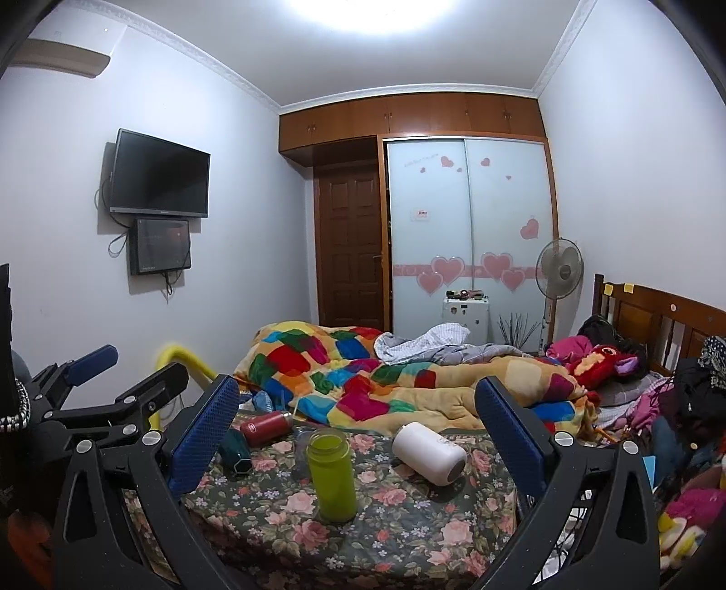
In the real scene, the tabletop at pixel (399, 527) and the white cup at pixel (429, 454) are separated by 0.5 ft, point to point.
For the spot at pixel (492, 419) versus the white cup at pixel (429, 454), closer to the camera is the spot at pixel (492, 419).
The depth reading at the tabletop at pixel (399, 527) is 1.1 ft.
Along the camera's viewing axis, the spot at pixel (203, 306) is 5.5 ft out.
